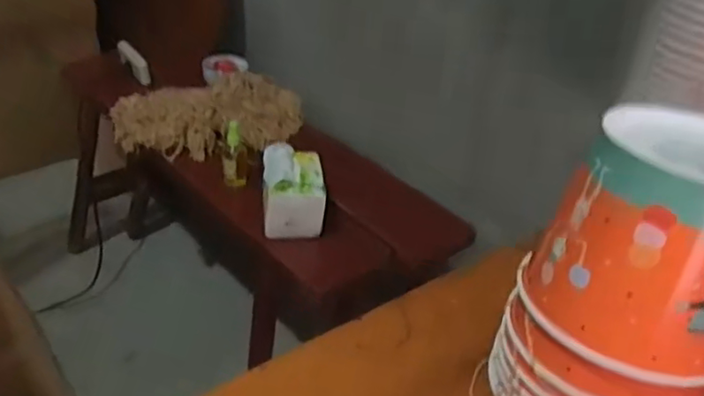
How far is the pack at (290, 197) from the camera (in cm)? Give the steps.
Edges: (286, 143), (288, 239)
Physical size: about 16.0 cm
Size in pixels = sqrt((288 - 286)^2 + (239 - 143)^2) = 96 px
Focal length: about 620 px
Distance = focal length * physical size / size in pixels = 620 * 16.0 / 96 = 103.3 cm
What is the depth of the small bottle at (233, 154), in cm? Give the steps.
Edges: (231, 120), (238, 187)
Physical size: about 12.0 cm
Size in pixels = sqrt((238 - 231)^2 + (187 - 120)^2) = 67 px
Distance = focal length * physical size / size in pixels = 620 * 12.0 / 67 = 111.0 cm
